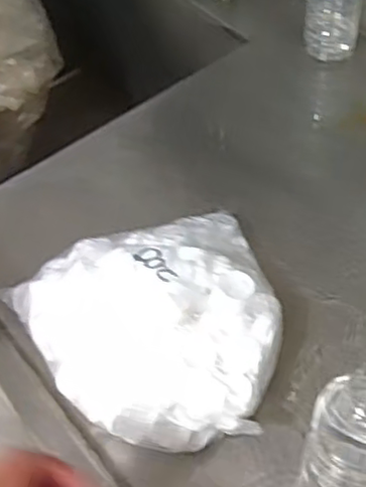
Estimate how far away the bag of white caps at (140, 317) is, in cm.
54.7
